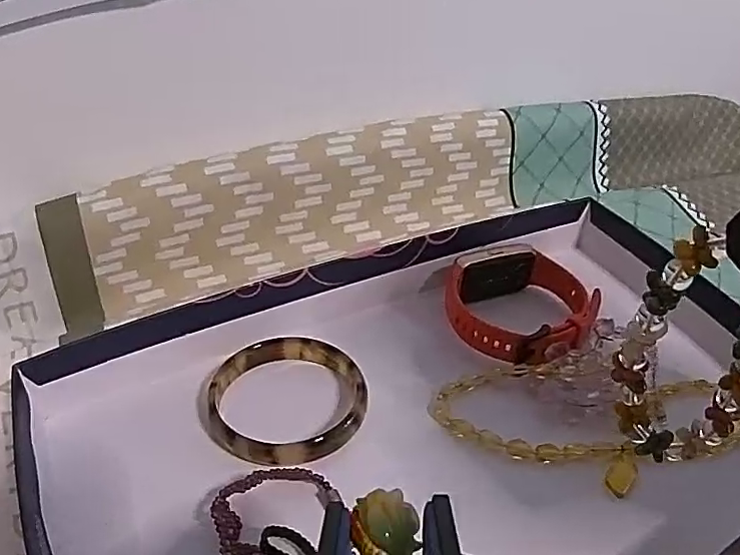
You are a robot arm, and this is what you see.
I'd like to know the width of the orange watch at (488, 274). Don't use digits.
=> three inches
